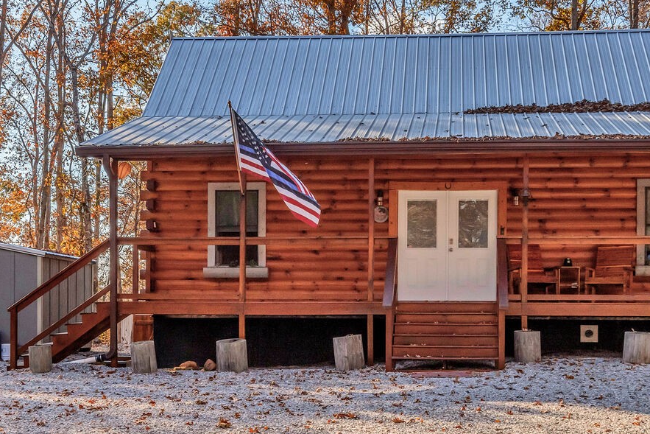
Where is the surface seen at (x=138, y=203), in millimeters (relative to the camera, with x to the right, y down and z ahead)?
(-6801, -424, 30075)

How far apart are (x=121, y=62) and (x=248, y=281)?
13.2m

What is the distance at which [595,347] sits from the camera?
1344cm

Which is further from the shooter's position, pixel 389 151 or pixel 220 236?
pixel 220 236

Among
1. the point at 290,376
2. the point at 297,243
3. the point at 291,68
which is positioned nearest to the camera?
the point at 290,376

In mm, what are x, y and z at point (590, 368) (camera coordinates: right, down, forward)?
(3765, 2142, 11212)

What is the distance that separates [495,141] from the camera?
12.1 metres

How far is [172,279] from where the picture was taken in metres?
14.5

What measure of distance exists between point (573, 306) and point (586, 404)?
13.6ft

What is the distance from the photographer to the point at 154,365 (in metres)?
12.1

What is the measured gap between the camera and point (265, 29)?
26.4 meters

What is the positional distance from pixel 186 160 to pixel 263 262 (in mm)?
2174

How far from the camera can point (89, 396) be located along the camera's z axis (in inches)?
381

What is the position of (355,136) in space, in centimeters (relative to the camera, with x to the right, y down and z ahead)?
(48, -118, 1260)

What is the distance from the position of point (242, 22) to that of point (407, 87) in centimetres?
1104

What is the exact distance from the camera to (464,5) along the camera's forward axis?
86.8 ft

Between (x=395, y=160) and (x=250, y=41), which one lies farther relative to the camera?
(x=250, y=41)

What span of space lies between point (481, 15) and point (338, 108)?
489 inches

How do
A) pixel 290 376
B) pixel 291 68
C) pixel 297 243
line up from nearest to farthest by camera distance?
pixel 290 376 < pixel 297 243 < pixel 291 68

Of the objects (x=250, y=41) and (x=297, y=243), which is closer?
(x=297, y=243)

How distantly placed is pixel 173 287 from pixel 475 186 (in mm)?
5618

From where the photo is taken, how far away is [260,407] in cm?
873

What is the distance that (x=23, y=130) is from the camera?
96.4 feet
